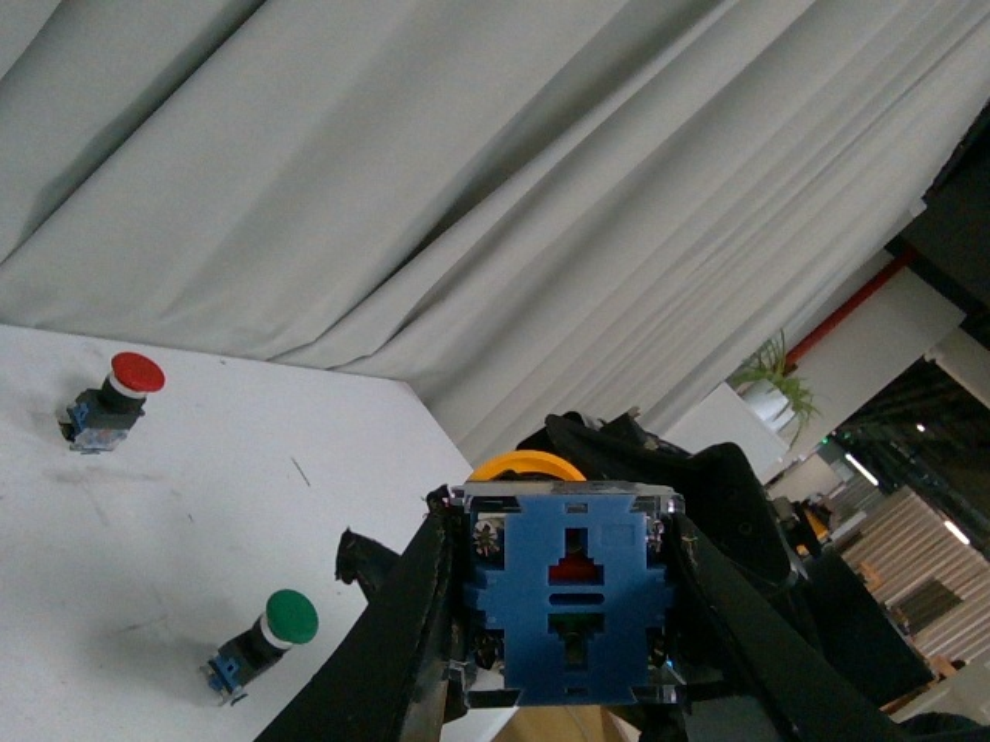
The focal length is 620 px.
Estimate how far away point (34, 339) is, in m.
0.497
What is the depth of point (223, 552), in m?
0.486
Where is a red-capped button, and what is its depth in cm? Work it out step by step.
Position in the image: (135, 371)
Edges: (113, 372), (161, 372)
Apparent size = 161 - 113 = 48 px
True size ≈ 3.3 cm
Depth = focal length * true size / apparent size = 620 * 3.3 / 48 = 42.6 cm
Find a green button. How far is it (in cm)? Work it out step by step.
Position in the image: (294, 622)
Edges: (292, 591), (292, 642)
Apparent size = 642 - 591 = 51 px
True size ≈ 3.1 cm
Depth = focal length * true size / apparent size = 620 * 3.1 / 51 = 37.7 cm
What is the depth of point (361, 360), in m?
0.848
